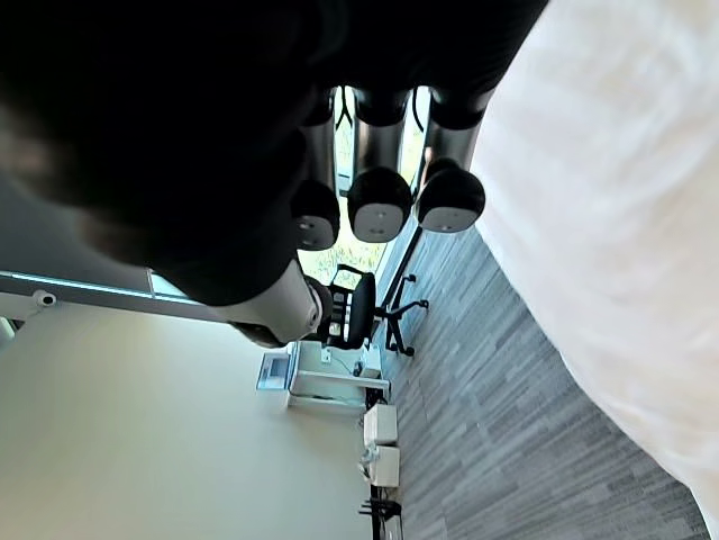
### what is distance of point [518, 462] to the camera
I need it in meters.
Depth: 1.415 meters.

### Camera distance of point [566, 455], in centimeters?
About 120.4 centimeters from the camera.

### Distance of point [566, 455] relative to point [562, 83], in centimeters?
Best guess: 128.8 centimeters.

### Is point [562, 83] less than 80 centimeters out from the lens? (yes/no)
Yes.

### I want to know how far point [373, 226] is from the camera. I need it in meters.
0.139 meters or so.

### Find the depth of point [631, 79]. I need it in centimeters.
Looks like 30.4 centimeters.

